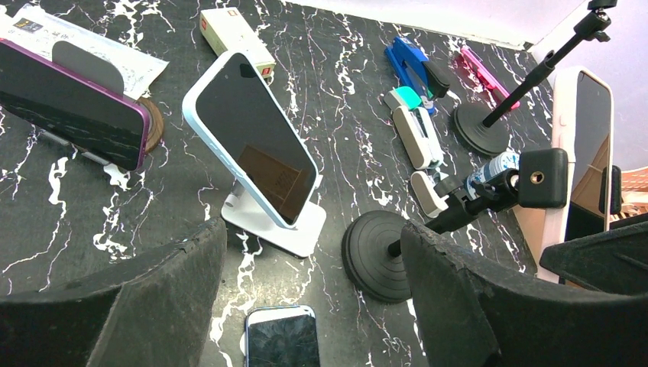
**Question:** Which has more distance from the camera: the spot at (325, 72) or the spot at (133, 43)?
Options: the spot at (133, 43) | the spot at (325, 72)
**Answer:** the spot at (325, 72)

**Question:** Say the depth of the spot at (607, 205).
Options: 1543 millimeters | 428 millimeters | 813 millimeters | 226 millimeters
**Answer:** 226 millimeters

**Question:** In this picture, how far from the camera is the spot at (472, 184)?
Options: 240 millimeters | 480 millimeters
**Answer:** 480 millimeters

